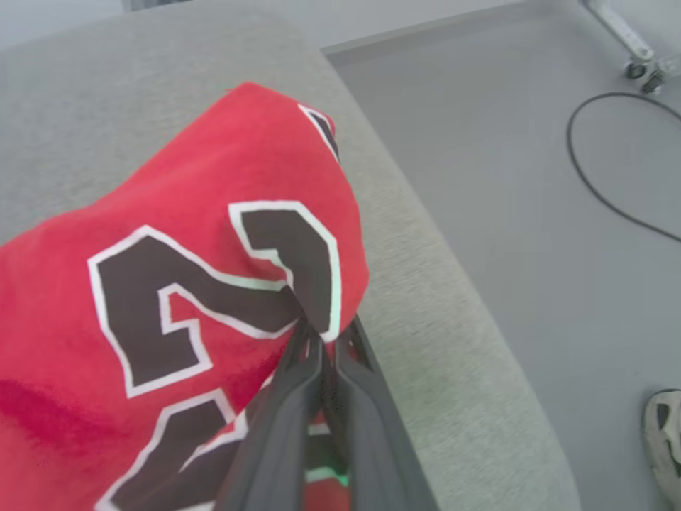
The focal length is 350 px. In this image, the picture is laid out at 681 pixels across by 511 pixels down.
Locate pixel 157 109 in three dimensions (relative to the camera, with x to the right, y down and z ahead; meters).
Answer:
(-0.122, -0.097, 0.223)

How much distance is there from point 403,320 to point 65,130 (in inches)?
9.39

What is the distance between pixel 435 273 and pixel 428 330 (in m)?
0.034

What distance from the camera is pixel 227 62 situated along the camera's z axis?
0.252 meters

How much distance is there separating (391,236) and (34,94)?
10.22 inches

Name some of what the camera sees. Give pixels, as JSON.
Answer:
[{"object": "floor", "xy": [545, 178]}, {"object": "cable", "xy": [651, 212]}]

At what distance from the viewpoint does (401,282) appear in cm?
19.7

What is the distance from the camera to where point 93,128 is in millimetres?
211

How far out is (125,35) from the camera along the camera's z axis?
0.252 m

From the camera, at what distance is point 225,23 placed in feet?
0.900

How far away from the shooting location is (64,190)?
19.1 cm

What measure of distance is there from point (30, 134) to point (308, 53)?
0.200 meters

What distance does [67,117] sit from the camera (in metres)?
0.213

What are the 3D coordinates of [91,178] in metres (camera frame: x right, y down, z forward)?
(-0.147, -0.045, 0.196)

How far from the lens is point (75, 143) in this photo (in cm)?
20.5
